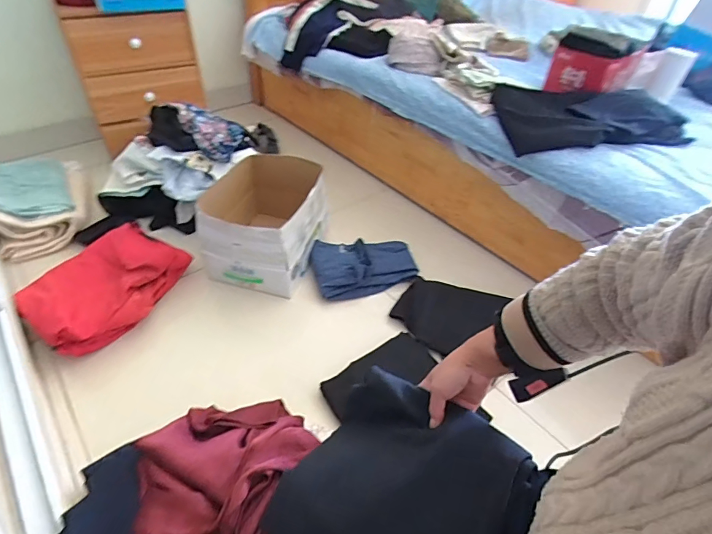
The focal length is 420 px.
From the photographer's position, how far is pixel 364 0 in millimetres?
1566

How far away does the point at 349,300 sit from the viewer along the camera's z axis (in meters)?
1.23

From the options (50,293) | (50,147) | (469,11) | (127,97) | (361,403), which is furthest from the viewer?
(469,11)

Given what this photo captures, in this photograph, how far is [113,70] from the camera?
1.41m

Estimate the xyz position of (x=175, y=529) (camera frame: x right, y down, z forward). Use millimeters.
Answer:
(-263, 382, 610)

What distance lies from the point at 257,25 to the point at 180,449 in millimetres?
1599

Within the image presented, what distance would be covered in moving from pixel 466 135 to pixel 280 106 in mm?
1148

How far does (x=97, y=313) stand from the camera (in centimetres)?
101.2

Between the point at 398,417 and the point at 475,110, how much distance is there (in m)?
0.93

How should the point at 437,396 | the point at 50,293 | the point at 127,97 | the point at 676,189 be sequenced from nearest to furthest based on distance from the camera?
the point at 437,396 < the point at 676,189 < the point at 50,293 < the point at 127,97

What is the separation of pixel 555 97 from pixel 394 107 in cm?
48.6

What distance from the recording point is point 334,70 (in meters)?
1.52

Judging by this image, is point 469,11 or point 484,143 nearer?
point 484,143

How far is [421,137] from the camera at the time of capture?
4.574 feet

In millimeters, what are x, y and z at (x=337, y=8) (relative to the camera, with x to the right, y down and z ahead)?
(-70, -996, 1616)

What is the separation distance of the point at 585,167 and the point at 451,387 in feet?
2.24

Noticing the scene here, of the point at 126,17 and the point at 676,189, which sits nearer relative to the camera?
the point at 676,189

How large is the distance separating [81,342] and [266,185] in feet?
2.23

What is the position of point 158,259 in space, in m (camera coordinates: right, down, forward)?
(-0.545, -0.021, 1.153)

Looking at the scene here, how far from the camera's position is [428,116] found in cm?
130.5

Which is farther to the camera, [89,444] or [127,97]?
[127,97]

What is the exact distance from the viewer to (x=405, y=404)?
1.968ft

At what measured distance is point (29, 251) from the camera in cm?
124.5
